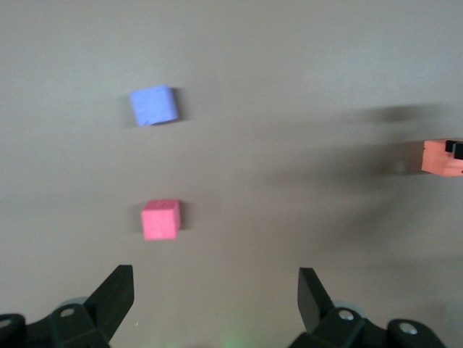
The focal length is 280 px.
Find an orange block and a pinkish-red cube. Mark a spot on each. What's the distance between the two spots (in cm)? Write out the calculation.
Orange block: pixel (439, 162), depth ≈ 54.0 cm
Pinkish-red cube: pixel (160, 213), depth ≈ 52.4 cm
Gap across the image ≈ 54.6 cm
Depth gap = 54.0 − 52.4 = 1.6 cm
Total distance = √(gap across the image² + depth gap²) = √(54.6² + 1.6²) = 54.6 cm
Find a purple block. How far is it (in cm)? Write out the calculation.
Position in the image: (153, 103)
Edge pixels: (150, 88), (158, 122)
Span in pixels = √((158 − 150)² + (122 − 88)²) = 35 px
True span ≈ 5.8 cm
Distance from the camera = focal length × true span / span in pixels = 280 × 5.8 / 35 = 46.4 cm
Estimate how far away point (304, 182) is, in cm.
58.1
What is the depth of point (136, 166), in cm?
55.5
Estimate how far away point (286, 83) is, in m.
0.530
